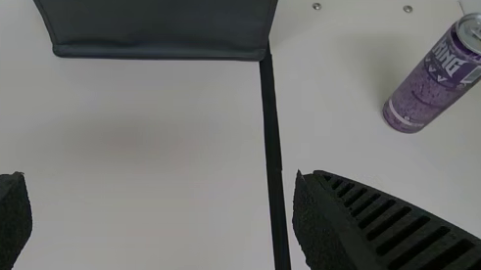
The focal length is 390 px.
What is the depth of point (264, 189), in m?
0.46
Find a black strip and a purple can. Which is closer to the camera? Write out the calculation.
Black strip: at (275, 179), depth ≈ 46.4 cm
Purple can: at (439, 79), depth ≈ 39.9 cm
Compare the depths: 39.9 < 46.4
Closer: purple can
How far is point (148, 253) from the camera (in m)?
0.42
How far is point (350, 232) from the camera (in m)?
0.08
